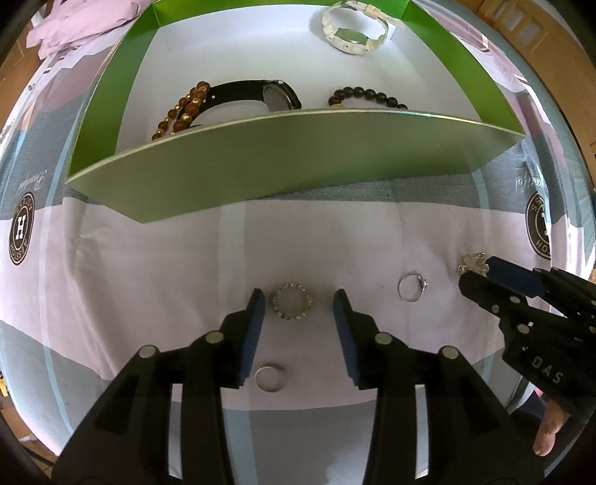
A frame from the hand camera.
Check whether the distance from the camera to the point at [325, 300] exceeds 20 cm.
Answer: no
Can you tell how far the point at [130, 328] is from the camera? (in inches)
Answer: 4.3 in
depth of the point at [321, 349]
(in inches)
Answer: 4.7 in
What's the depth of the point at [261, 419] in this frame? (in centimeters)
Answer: 10.7 cm
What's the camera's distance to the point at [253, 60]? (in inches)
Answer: 6.2 in
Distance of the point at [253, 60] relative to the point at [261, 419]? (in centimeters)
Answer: 27.5 cm
